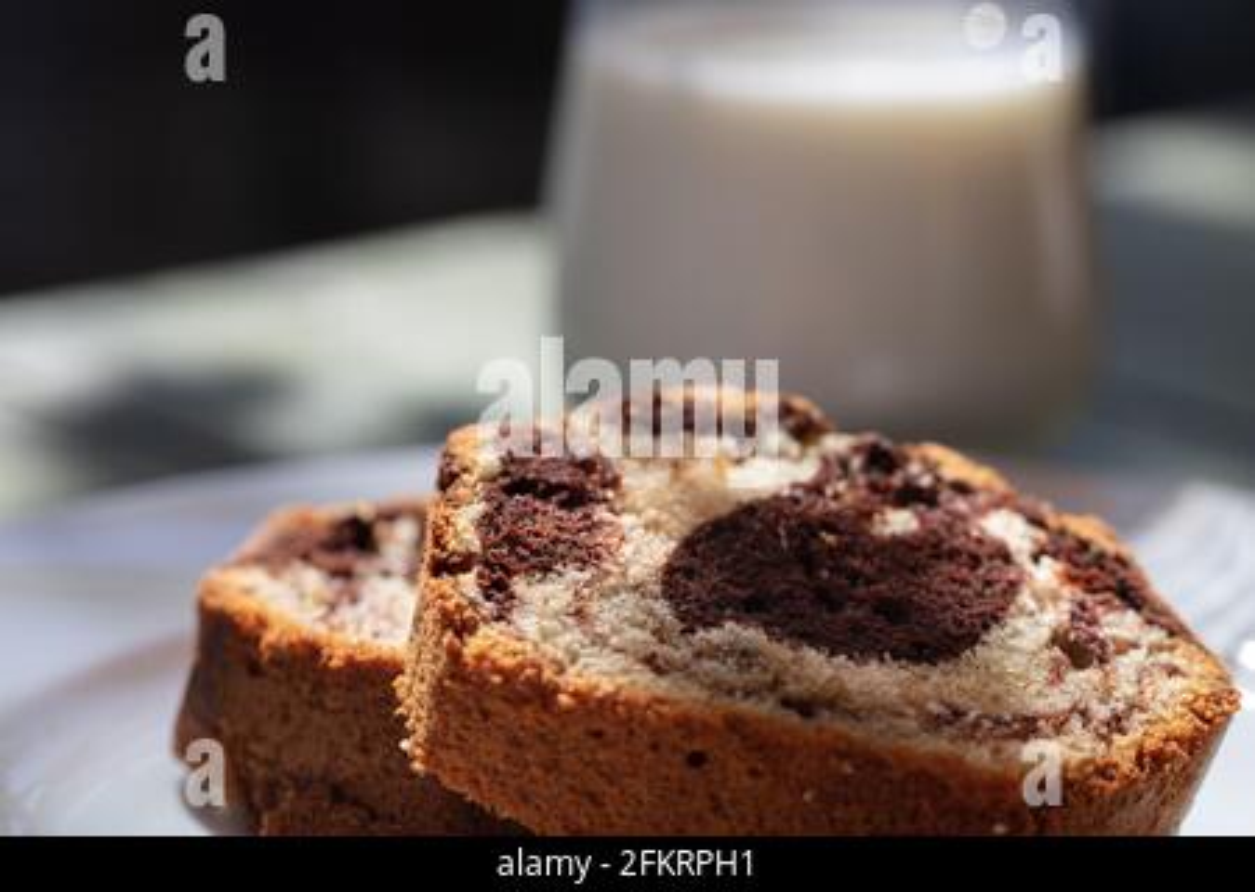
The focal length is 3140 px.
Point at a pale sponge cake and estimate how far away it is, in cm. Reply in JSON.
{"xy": [793, 642], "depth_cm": 35.5}
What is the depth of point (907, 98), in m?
0.50
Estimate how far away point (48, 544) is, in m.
0.44
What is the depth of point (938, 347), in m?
0.50
